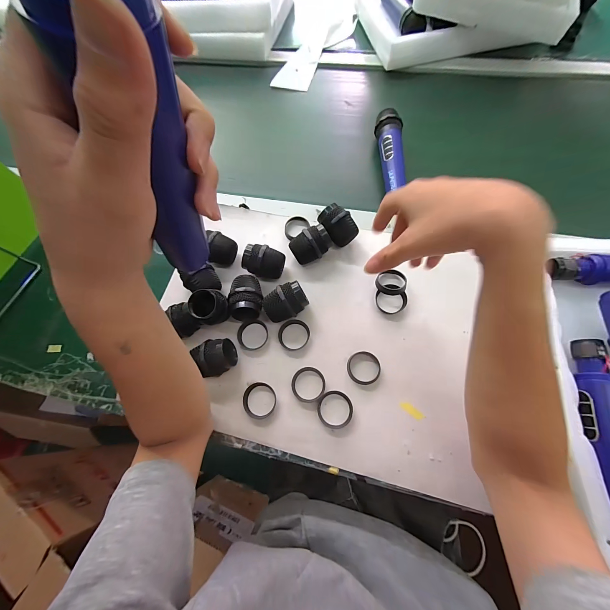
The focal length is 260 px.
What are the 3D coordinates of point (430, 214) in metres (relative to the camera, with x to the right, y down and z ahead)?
(0.095, -0.069, 0.197)

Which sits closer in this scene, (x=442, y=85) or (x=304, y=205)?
(x=304, y=205)

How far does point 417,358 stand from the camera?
0.348 metres

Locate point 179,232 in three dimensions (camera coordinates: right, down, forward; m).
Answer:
(-0.085, -0.049, 0.174)

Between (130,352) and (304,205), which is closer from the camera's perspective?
(130,352)

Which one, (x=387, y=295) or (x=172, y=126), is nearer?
(x=172, y=126)

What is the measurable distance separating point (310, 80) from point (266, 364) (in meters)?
0.643

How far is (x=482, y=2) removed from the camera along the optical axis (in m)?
0.483

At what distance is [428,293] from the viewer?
1.238ft

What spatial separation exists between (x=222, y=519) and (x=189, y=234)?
0.828 m

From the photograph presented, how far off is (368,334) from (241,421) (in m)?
0.207

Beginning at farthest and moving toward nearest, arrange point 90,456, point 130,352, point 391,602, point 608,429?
point 90,456
point 391,602
point 608,429
point 130,352

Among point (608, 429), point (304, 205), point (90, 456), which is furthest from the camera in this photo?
point (90, 456)

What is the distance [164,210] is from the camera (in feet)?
0.500

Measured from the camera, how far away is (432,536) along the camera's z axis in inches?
14.86

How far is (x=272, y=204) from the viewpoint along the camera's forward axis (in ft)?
1.508

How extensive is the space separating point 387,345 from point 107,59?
355mm

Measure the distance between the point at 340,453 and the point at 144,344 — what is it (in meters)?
0.257

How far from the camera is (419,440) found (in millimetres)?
316

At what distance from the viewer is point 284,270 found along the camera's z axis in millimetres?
408

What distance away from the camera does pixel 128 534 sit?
19.1 cm

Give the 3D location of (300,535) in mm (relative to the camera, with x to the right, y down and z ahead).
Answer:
(-7, 315, 355)

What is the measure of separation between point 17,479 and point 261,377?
2.154 ft
